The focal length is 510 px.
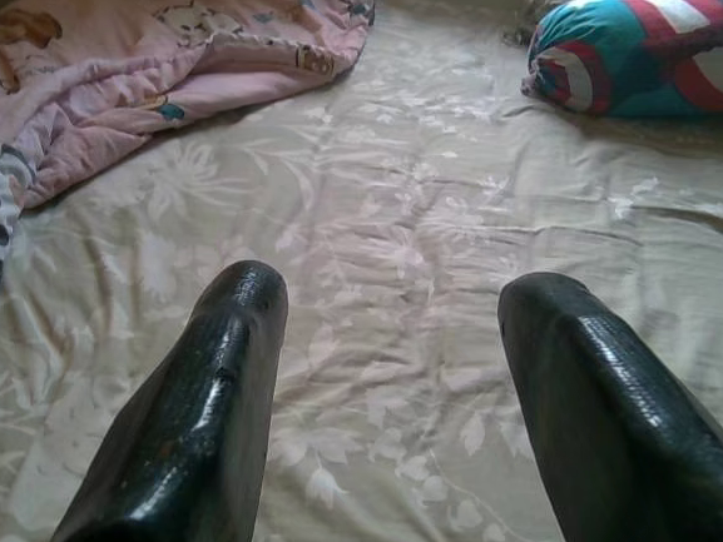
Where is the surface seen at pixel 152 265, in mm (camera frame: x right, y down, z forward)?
(-220, -5, 524)

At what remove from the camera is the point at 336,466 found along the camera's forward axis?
0.40m

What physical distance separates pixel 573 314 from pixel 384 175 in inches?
25.58

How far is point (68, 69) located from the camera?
2.072 feet

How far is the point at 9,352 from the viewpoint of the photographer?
16.86 inches

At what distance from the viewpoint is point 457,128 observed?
84.3 centimetres

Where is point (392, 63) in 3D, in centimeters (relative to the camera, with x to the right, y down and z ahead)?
(6.0, -41.7, 100.7)

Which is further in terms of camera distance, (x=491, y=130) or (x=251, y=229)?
(x=491, y=130)

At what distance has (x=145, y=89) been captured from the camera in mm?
698

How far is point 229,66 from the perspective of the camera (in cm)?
79.8

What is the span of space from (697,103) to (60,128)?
1.02 m

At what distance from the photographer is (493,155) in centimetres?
79.2

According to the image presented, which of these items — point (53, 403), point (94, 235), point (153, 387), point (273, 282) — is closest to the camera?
point (153, 387)

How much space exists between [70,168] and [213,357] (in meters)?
0.62

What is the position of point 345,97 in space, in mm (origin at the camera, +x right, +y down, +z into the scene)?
(-31, -302, 872)

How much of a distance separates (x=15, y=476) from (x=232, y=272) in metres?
0.37

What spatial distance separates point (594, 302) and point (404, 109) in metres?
0.83

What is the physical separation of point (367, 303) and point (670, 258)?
421mm

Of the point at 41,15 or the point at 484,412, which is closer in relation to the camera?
the point at 484,412

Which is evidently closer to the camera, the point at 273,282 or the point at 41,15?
the point at 273,282

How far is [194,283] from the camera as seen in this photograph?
0.52 m

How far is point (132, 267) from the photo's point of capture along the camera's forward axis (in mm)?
518

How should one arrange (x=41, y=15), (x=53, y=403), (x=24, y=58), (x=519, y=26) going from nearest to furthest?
(x=53, y=403)
(x=24, y=58)
(x=41, y=15)
(x=519, y=26)
